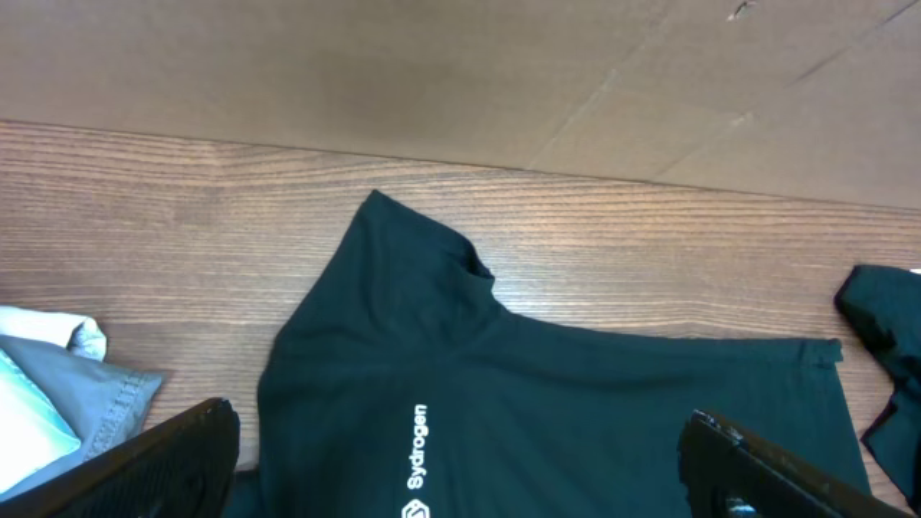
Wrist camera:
**From the tips of the fingers, how far forward along the approach axis is the grey garment near (101, 394)?
1. 33.0 centimetres
2. 16.2 centimetres
3. 47.0 centimetres
4. 23.1 centimetres**
2. 16.2 centimetres

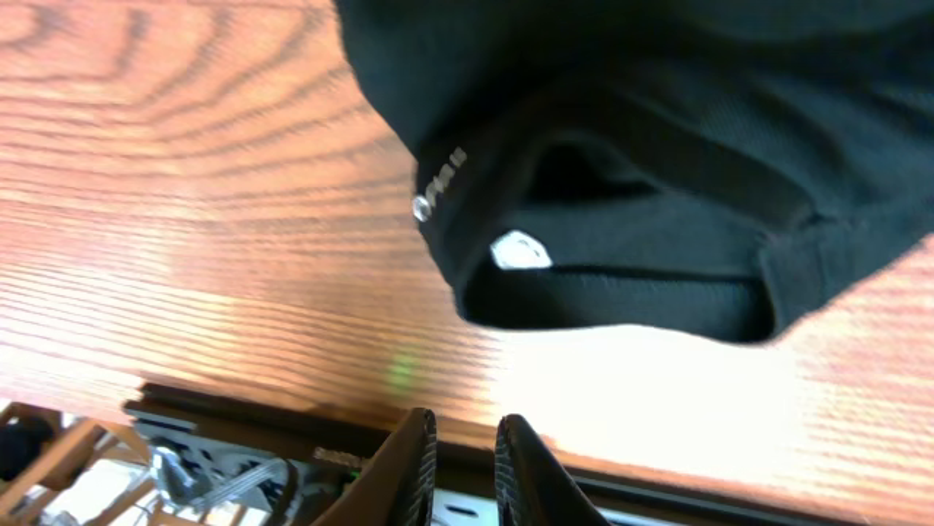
**From the tips of the fingers, how far forward along the approach axis is the small white logo near (426, 202)?
1. 3.2 centimetres
2. 5.8 centimetres**
2. 5.8 centimetres

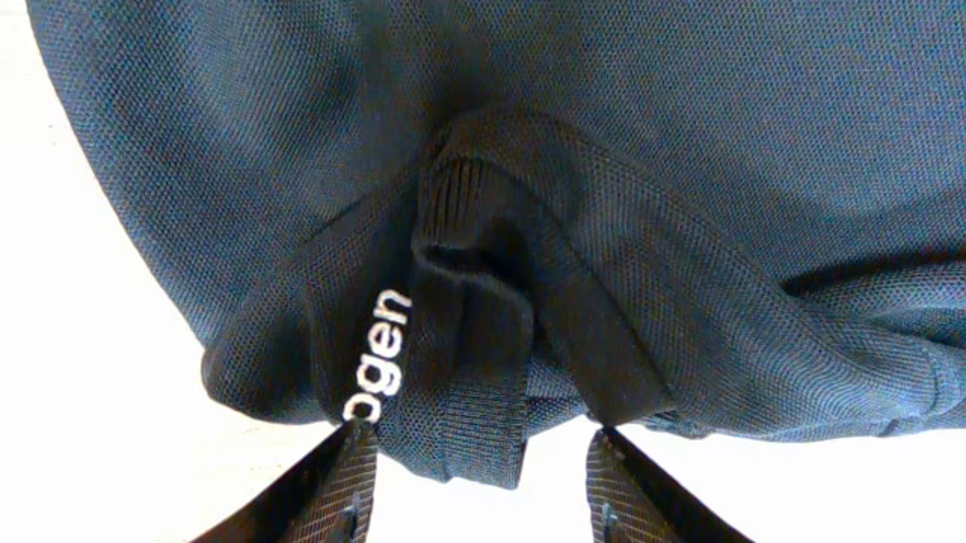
**From the tips of the fingers, how far forward along the approach axis is the small white logo near (384, 338)?**
1.5 centimetres.

